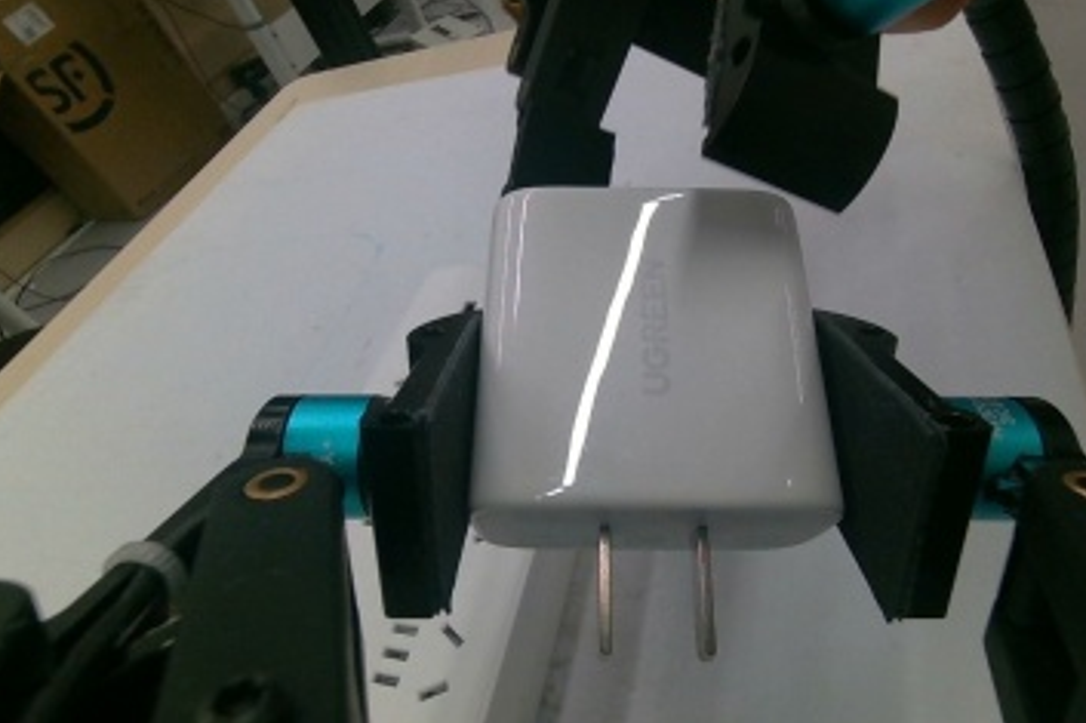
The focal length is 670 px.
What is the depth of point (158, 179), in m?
2.545
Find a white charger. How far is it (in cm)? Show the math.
Location: (653, 444)
Edge pixels: (476, 418), (827, 426)
Size in pixels = sqrt((827 - 476)^2 + (426 - 418)^2) = 351 px
Physical size: about 5.0 cm
Distance = focal length * physical size / size in pixels = 670 * 5.0 / 351 = 9.5 cm
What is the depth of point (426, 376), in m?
0.086
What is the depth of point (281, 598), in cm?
5.5
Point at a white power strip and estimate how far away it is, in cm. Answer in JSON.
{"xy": [459, 663], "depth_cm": 16.5}
